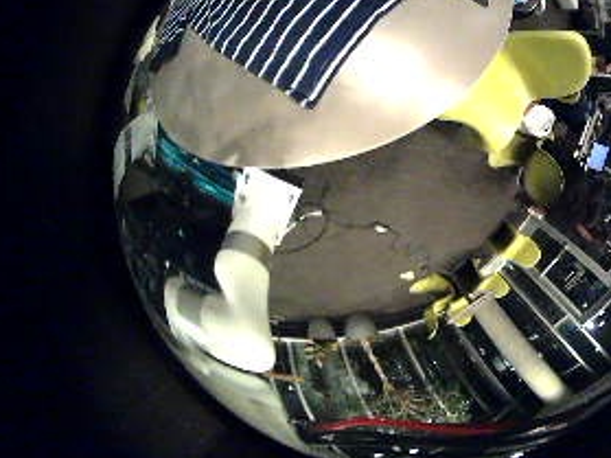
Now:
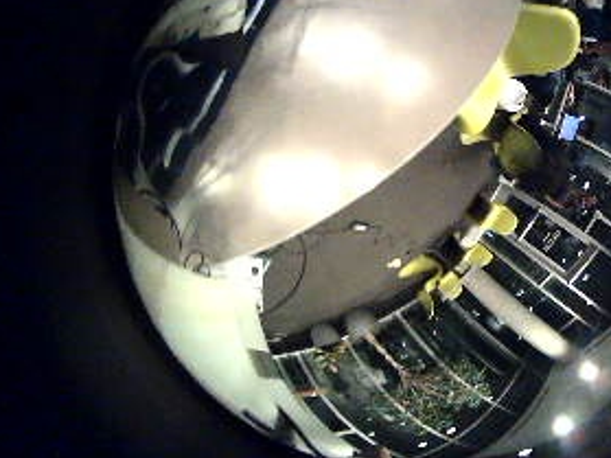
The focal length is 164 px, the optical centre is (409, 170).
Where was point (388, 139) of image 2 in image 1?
[394, 116]
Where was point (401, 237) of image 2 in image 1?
[419, 250]
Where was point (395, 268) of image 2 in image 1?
[407, 280]
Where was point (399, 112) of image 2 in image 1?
[401, 102]
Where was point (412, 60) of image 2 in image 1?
[409, 75]
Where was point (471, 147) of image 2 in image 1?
[499, 172]
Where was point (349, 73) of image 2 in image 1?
[376, 80]
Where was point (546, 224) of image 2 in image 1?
[572, 264]
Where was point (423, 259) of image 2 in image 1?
[437, 279]
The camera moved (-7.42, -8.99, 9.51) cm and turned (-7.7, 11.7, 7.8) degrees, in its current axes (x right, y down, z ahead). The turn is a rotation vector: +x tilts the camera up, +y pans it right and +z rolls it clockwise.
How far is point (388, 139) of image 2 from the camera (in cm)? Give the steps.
In image 1: (394, 116)
Lens distortion: small
Without the rotation = (394, 116) rotated by (7.7, -11.7, -7.8) degrees = (348, 92)
Shift in y = 92 - 139 = -47 px
Pixels from centre = 92 - 170 = -78 px
Depth = (focal length · move down - pixels from centre · move ahead) / shift = (164 · (-8.99) - (-78) · 9.51) / (-47) = (-1474.36 - (-741.78)) / (-47) = -732.58 / (-47) = 15.6 cm
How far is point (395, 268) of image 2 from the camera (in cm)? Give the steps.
In image 1: (407, 280)
Lens distortion: too large to triangulate
Depth by eye ≈ 208.6 cm
